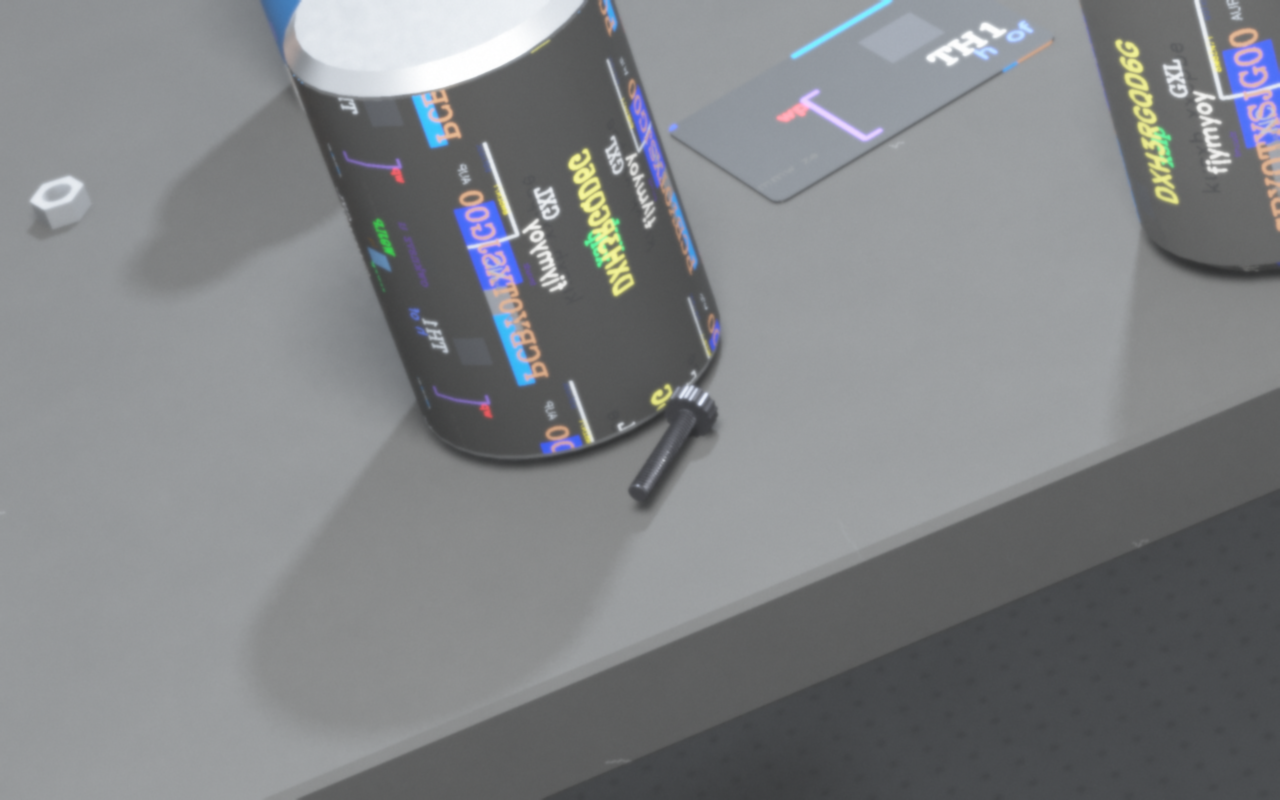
Q1. Would you say the nut @ (61, 202) sits under 300 centimetres away from the camera?
A1. Yes

Q2. Give the depth of the card @ (856, 90) relative to the camera. I need it in cm. No need to be exact.
A2. 120 centimetres

Q3. I'd like the distance from the camera to the can @ (509, 214). I need it in cm. No need to be exact.
A3. 107 centimetres

